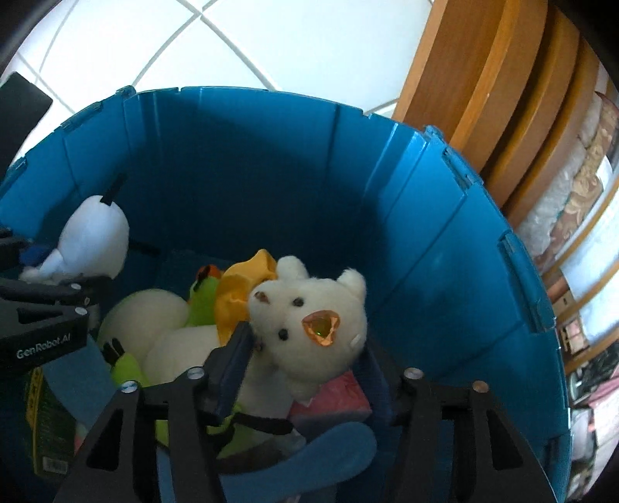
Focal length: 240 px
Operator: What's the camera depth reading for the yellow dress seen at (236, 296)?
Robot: 14.0 centimetres.
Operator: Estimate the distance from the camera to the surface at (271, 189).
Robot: 29.6 centimetres.
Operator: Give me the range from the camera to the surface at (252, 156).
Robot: 26.5 centimetres.
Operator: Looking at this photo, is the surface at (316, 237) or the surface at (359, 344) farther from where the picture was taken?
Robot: The surface at (316, 237).
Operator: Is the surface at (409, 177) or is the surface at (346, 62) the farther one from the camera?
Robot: The surface at (346, 62).
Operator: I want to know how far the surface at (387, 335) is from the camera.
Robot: 20.3 centimetres.
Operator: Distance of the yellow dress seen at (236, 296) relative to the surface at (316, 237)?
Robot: 21.9 centimetres.
